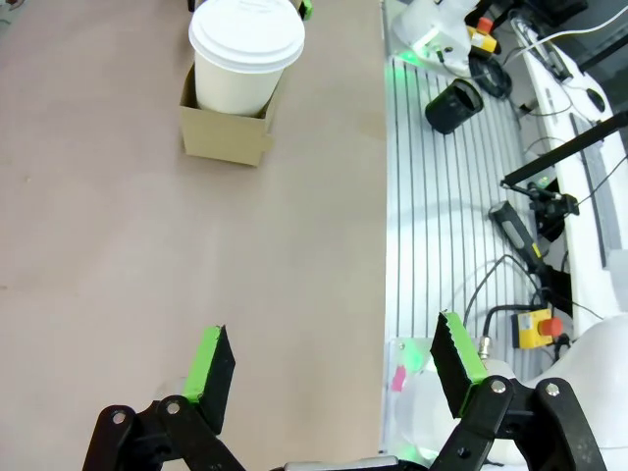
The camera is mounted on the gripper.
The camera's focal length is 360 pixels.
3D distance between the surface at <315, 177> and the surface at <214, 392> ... 0.337m
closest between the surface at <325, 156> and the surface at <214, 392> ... the surface at <214, 392>
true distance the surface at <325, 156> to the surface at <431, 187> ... 0.321m
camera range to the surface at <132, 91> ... 0.371m
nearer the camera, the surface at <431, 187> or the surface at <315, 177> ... the surface at <315, 177>
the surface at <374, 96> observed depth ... 0.489m
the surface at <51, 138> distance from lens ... 0.325m
